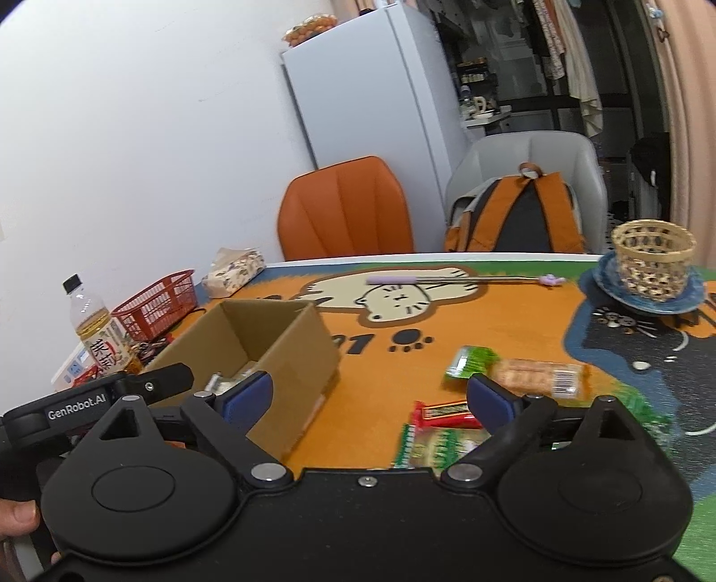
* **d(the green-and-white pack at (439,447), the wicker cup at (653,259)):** 11.4 inches.
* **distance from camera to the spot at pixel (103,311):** 14.6 inches.
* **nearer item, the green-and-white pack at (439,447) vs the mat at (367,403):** The green-and-white pack.
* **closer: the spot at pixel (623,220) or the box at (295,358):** The box at (295,358).
